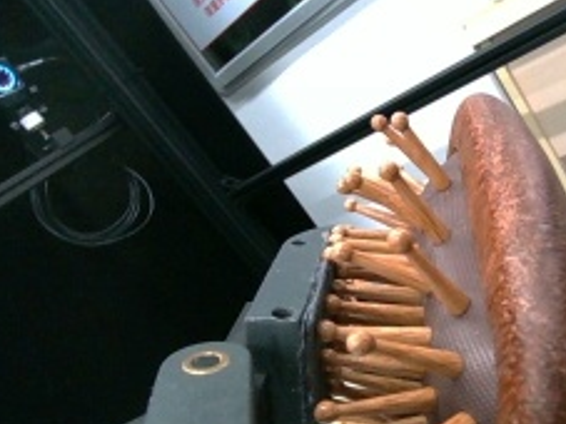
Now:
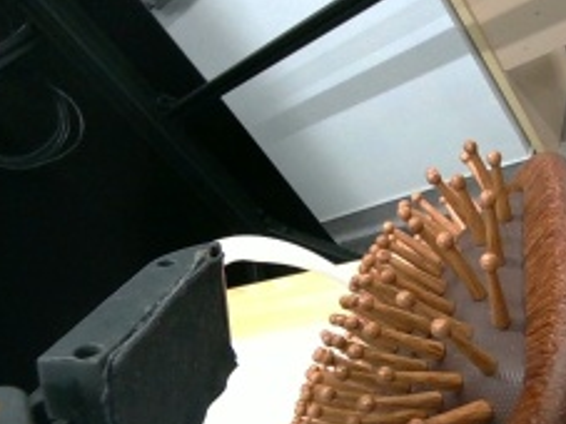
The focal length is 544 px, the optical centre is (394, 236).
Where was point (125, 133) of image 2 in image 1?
[190, 212]
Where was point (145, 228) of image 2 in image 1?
[203, 304]
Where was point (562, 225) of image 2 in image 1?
moved
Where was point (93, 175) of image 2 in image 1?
[158, 252]
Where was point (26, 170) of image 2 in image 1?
[97, 247]
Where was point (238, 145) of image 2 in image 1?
[296, 225]
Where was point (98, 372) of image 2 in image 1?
on the gripper
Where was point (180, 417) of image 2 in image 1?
on the gripper
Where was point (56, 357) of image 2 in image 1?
on the gripper
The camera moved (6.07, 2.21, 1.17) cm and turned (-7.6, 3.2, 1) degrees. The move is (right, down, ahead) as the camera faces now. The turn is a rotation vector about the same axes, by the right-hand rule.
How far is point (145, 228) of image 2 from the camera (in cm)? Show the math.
Match in image 1: (203, 304)
Lens distortion: small
Corrected for the turn = (203, 304) rotated by (7.6, -3.2, -1) degrees = (170, 236)
Shift in x = 170 - 145 = 25 px
Pixels from centre = 170 - 394 = -224 px
Depth = (focal length * move right - pixels from centre * move ahead) / shift = (544 * 6.07 - (-224) * 1.17) / 25 = (3302.08 - (-262.08)) / 25 = 3564.16 / 25 = 142.6 cm
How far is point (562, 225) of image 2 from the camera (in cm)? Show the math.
Match in image 1: it moved, so can't triangulate
Estimated depth ~ 8.3 cm
